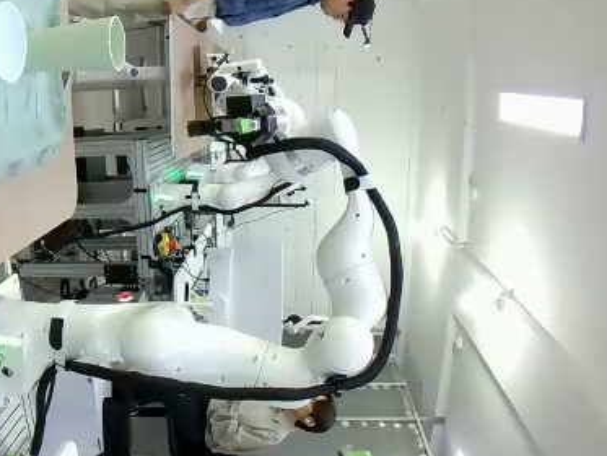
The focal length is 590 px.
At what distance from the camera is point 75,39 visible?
80.8cm

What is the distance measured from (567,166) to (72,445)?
2.292 meters

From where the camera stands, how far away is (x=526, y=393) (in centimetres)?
281.0

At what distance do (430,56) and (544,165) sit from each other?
196.4 cm

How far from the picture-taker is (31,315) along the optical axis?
98.4 cm

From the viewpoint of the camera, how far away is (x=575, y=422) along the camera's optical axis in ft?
7.621

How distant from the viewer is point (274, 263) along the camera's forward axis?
9.107 feet

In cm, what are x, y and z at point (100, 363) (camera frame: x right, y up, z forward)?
(-36.1, -23.9, 98.9)

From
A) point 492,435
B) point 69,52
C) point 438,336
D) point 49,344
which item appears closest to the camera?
point 69,52

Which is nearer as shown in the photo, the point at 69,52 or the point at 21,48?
the point at 21,48

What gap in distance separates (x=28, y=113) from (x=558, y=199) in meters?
2.364

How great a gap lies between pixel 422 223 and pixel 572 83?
236.5 cm

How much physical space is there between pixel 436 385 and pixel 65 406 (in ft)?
8.996

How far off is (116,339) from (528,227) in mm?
2435

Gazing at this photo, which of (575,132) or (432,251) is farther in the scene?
(432,251)

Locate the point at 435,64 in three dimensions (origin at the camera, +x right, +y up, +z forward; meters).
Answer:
(1.005, 1.243, 4.307)

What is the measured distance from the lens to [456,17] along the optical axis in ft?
12.472

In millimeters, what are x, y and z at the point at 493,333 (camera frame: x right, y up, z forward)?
(1109, -581, 3267)

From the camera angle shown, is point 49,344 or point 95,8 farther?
point 95,8

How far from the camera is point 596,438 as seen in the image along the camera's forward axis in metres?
2.130

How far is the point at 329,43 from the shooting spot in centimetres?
453.0

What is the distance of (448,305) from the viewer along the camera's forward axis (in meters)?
4.055

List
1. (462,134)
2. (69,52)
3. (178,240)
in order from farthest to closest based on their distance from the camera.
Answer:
(462,134), (178,240), (69,52)
